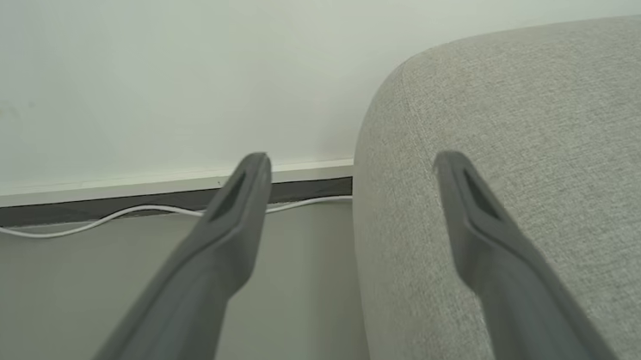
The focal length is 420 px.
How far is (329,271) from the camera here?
514 millimetres

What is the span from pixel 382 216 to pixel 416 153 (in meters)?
0.05

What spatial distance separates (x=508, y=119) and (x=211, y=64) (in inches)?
14.40

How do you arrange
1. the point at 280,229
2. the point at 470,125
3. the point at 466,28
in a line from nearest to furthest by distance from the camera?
the point at 470,125 → the point at 466,28 → the point at 280,229

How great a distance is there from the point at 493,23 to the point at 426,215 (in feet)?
1.01

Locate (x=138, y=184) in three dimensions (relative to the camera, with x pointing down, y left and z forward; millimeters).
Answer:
(5, 266, 637)

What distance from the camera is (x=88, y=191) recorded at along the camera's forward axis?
0.65 m

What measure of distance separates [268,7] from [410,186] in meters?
0.29

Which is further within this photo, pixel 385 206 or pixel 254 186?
pixel 385 206

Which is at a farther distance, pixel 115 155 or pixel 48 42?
pixel 115 155

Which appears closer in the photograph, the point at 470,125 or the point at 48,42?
the point at 470,125

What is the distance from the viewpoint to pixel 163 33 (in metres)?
0.47

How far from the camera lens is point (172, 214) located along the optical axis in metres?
0.65

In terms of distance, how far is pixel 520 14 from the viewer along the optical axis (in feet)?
1.42

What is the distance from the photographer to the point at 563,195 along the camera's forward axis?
19.4 centimetres

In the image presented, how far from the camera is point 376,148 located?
1.047 feet

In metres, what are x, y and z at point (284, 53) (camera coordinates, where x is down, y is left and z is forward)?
(-0.146, 0.041, 0.480)

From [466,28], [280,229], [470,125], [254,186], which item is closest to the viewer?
[254,186]

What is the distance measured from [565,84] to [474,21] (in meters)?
0.22

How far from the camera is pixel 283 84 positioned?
511mm

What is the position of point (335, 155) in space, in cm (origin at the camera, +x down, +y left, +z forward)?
(-3.5, -2.1, 58.9)

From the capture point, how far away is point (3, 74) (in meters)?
0.51

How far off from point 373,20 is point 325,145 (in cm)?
19.2
